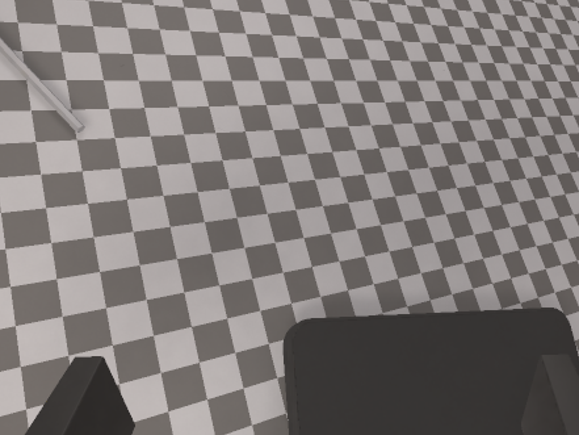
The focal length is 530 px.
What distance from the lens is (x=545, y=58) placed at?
13.33 inches

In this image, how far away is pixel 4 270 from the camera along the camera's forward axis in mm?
193

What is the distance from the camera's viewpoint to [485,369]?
8.87 inches

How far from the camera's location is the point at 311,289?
223mm

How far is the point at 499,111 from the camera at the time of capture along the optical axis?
30.3cm

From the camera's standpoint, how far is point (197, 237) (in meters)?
0.217

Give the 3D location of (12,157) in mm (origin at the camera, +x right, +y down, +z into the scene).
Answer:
(-97, -22, 207)

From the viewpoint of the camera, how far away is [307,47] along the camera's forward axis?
0.272 metres

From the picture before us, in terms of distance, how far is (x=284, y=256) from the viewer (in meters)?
0.225

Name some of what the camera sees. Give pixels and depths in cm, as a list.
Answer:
- phone (411, 406): 20.9 cm
